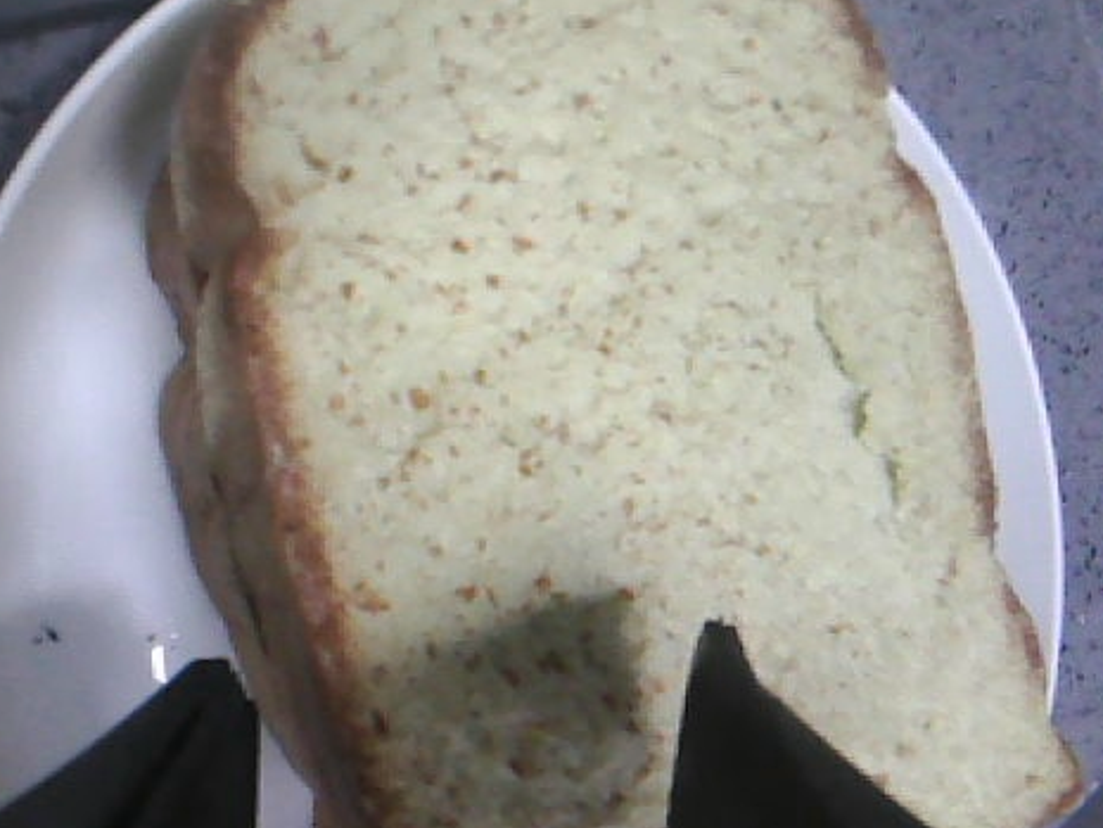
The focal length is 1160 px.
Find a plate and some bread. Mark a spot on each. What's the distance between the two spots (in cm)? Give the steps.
Plate: pixel (58, 601), depth ≈ 14.3 cm
Bread: pixel (553, 274), depth ≈ 13.6 cm
Gap across the image ≈ 7.2 cm
Depth gap = 14.3 - 13.6 = 0.7 cm
Distance = sqrt(gap across the image^2 + depth gap^2) = sqrt(7.2^2 + 0.7^2) = 7.2 cm
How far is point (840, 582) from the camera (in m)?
0.155
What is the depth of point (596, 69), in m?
0.141
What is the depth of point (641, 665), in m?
0.139
